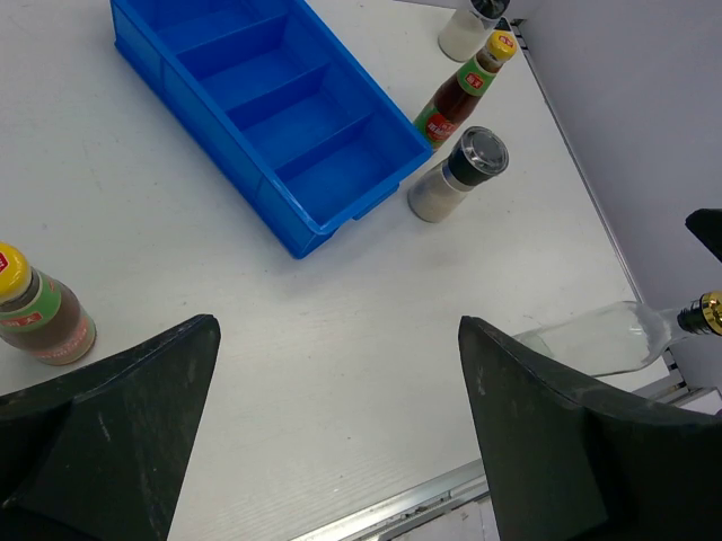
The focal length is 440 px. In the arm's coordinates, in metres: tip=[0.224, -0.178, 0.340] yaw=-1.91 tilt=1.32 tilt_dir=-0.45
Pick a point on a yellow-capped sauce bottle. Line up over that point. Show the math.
Yellow-capped sauce bottle: at (46, 324)
Where the gripper would land: (214, 416)
Gap right in the picture ≈ -0.130 m
Gap up in the picture ≈ 0.040 m
Picture right, in the arm's axes = (cos(yaw), sin(yaw)) = (cos(-1.91), sin(-1.91)) = (-0.333, -0.943)
Picture up, in the arm's axes = (-sin(yaw), cos(yaw)) = (0.943, -0.333)
Move = gap right × picture right + gap up × picture up = -0.130 × (-0.333, -0.943) + 0.040 × (0.943, -0.333) = (0.081, 0.109) m
New position = tip + move = (0.224, -0.178) + (0.081, 0.109) = (0.305, -0.069) m
Length of the move = √(0.081² + 0.109²) = 0.136 m
Lined up already (within 0.02 m)? 0.136 ≥ 0.02, so no
